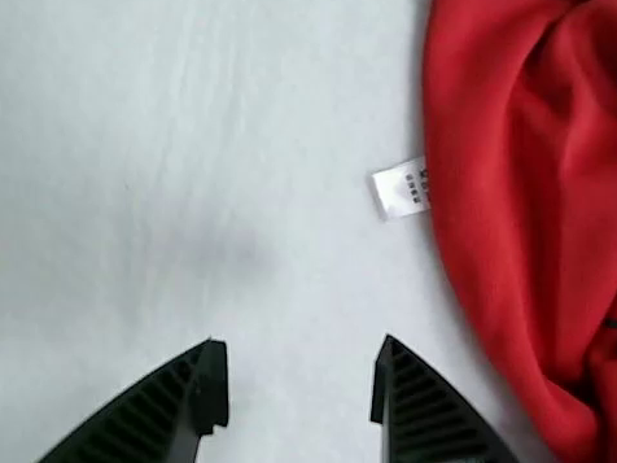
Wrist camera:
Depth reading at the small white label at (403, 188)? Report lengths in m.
0.178

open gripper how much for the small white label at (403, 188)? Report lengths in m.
0.017

